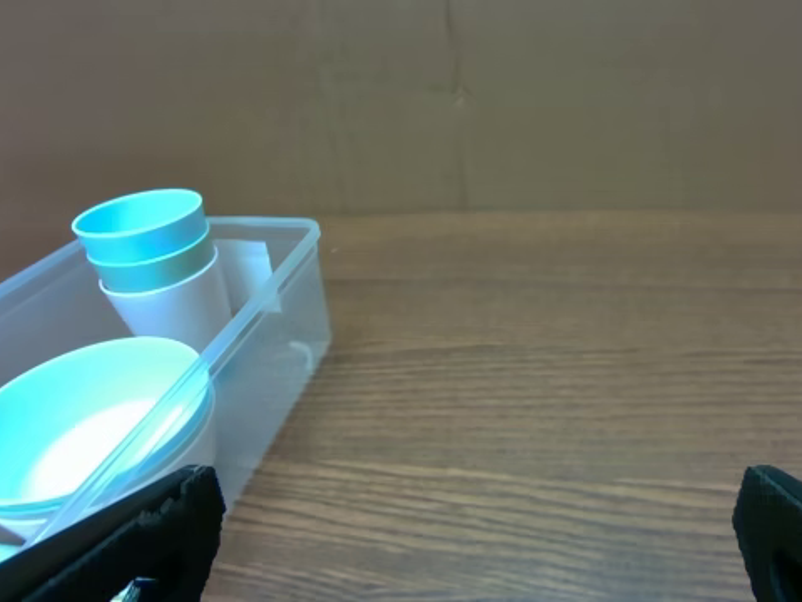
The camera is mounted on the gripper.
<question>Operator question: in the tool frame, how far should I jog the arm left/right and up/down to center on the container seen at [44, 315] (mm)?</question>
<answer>It's 291 mm to the left and 90 mm down in the gripper's frame.</answer>
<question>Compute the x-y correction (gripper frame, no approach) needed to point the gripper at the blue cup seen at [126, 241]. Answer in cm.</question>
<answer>The in-plane displacement from the gripper axis to the blue cup seen at [126, 241] amounts to 21.4 cm to the left and 3.4 cm down.</answer>
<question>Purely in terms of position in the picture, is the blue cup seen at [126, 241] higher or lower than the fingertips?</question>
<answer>In the picture, the blue cup seen at [126, 241] appears higher than the fingertips.</answer>
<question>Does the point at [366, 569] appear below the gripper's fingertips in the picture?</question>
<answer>Yes.</answer>
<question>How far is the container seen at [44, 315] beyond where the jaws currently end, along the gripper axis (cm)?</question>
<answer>About 25.2 cm along the axis.</answer>
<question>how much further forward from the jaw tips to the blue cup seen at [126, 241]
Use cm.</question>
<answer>24.2 cm.</answer>
